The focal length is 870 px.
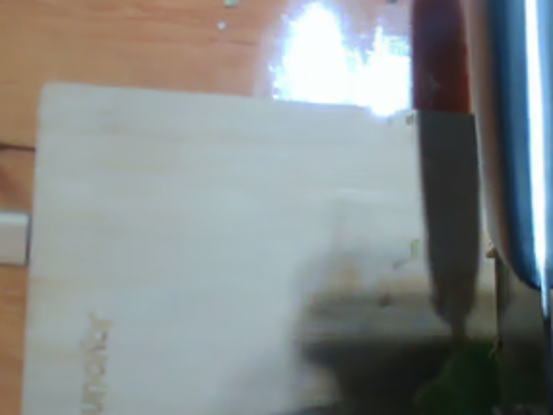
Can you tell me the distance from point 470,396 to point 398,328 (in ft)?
0.122

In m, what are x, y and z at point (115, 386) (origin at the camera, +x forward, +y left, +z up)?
(0.339, 0.060, -0.068)

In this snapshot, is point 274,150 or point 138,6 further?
point 138,6

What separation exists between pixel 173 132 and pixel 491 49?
189 mm

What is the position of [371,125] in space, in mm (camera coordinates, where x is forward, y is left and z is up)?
(330, -36, 31)

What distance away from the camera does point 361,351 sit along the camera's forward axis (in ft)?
1.087

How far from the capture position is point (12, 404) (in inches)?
14.10

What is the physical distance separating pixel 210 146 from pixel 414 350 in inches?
4.30

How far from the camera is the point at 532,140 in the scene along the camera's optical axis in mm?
162

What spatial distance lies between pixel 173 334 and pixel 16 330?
0.216 ft

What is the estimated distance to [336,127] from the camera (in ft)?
1.087

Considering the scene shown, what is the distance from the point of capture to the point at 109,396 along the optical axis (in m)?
0.339

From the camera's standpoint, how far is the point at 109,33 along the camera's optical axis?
1.169ft

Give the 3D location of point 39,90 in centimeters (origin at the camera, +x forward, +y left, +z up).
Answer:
(35.9, 9.2, 4.6)

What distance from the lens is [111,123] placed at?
0.338m

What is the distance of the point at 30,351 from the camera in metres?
0.342

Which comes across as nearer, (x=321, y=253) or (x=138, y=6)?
(x=321, y=253)

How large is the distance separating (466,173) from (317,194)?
0.188ft

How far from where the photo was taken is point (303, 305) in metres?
0.333

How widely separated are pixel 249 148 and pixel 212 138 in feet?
0.047
